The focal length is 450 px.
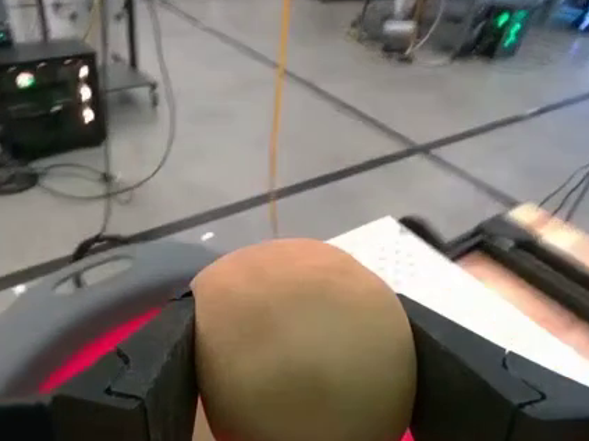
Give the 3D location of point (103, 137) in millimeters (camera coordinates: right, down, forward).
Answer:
(-1018, -445, 2328)

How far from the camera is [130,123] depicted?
2.519 meters

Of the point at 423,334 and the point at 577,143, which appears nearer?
the point at 423,334

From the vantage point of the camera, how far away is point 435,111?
127.99 inches

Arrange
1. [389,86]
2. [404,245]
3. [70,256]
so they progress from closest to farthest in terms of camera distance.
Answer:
1. [404,245]
2. [70,256]
3. [389,86]

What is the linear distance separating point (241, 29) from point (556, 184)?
2.894m

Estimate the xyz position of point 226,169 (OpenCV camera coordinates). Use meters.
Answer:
(-0.350, -0.260, 2.278)

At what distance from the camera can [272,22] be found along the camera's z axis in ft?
14.613

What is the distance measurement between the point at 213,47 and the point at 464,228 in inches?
102.07

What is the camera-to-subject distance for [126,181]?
81.33 inches

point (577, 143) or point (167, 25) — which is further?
point (167, 25)

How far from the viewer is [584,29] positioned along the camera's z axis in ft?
17.192

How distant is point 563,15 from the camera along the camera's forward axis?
5065mm

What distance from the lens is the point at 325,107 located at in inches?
120.65

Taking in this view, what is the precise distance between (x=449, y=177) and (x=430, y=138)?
0.457 m

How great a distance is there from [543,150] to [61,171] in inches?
110.69

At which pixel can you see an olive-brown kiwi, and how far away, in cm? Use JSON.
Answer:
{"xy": [301, 352], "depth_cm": 7.5}

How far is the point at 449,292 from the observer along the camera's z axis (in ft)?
1.079
